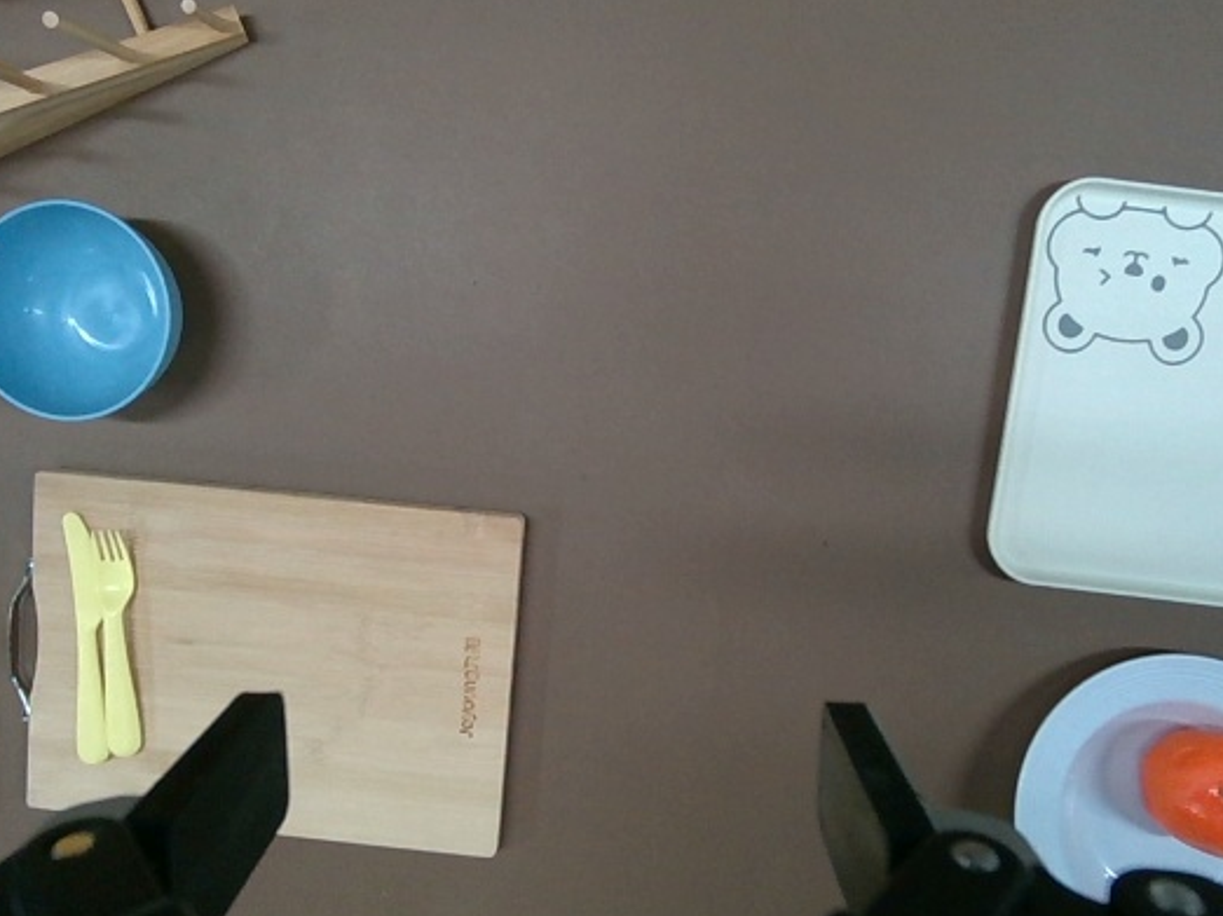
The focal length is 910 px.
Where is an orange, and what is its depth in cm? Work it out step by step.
Position in the image: (1210, 790)
Endpoints: (1212, 729), (1212, 853)
Size in pixels = 853 - 729 = 124 px
Actual size ≈ 7.7 cm
Depth = focal length * actual size / size in pixels = 910 * 7.7 / 124 = 56.5 cm
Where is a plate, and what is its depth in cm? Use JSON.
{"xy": [1081, 814], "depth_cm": 61.2}
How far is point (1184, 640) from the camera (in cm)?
60.8
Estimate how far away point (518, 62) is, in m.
0.58
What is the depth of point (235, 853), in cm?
13.0
